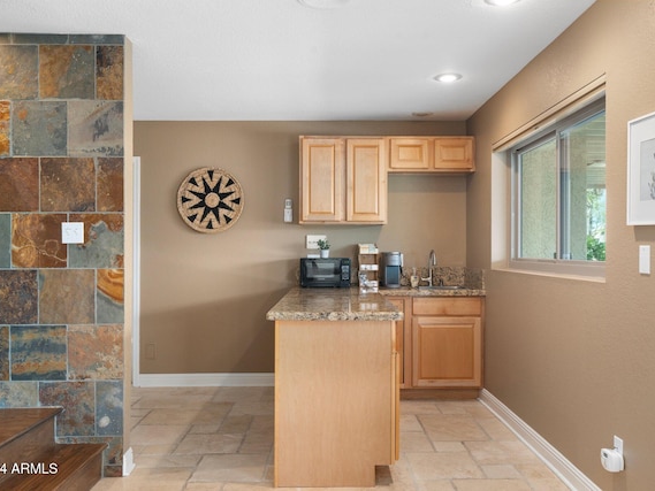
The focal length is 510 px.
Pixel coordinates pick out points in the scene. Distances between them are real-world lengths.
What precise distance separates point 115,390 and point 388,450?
4.94 ft

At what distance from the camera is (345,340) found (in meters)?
2.58

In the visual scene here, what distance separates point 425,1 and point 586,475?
7.90 ft

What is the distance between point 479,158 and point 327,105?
1353 millimetres

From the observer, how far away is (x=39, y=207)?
9.31 feet

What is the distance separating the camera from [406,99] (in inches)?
155

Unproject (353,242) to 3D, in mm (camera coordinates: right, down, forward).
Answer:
(244, -32, 4651)

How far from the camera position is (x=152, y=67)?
3.30 m

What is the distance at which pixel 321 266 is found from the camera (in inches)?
171

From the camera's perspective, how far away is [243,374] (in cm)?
465

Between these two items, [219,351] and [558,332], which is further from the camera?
[219,351]

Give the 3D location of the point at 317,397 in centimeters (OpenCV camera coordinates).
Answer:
(-5, 77, 258)

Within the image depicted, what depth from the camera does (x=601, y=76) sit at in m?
2.30

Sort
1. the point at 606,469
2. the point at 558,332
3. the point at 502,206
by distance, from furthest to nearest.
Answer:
the point at 502,206, the point at 558,332, the point at 606,469

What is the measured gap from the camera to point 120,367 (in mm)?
2822

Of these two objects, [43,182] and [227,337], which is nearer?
[43,182]

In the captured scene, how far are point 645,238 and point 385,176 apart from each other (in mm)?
2513

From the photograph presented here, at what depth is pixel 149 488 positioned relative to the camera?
2.66m

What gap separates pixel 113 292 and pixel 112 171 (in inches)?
26.2

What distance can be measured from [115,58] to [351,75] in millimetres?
1448

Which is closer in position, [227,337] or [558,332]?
[558,332]

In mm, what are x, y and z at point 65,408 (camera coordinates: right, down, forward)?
(-1432, 893, 2819)

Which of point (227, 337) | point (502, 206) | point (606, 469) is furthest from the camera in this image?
point (227, 337)
